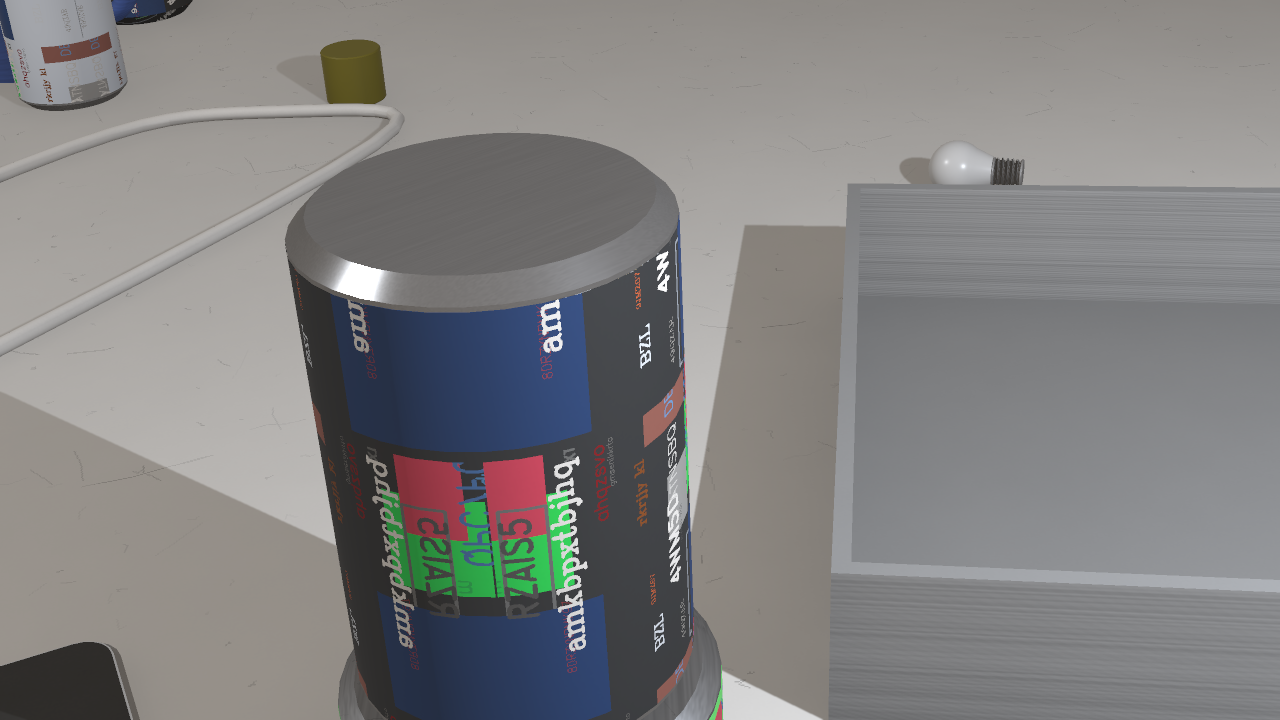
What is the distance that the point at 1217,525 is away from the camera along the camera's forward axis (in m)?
0.435

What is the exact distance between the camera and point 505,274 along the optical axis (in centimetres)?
26.9

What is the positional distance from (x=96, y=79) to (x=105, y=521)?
37.7 cm

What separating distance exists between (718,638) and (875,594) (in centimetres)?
6.2

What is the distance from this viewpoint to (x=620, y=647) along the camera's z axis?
0.312 m

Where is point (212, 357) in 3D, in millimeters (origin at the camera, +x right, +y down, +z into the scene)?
(-149, -1, 551)

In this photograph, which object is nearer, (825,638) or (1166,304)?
(825,638)

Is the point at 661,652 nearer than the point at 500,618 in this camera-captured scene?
No

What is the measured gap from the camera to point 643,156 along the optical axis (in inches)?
27.33

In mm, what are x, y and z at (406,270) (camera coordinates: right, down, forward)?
(-40, -15, 271)

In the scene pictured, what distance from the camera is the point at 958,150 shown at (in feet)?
2.062

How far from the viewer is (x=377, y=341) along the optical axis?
10.80 inches

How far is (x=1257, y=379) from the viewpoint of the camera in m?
0.501

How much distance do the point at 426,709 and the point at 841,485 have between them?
0.401 feet

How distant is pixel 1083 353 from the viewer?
1.707ft

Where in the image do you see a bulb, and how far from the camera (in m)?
(972,166), 0.627 m

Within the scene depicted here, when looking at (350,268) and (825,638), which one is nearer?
(350,268)

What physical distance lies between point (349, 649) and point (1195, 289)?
315mm
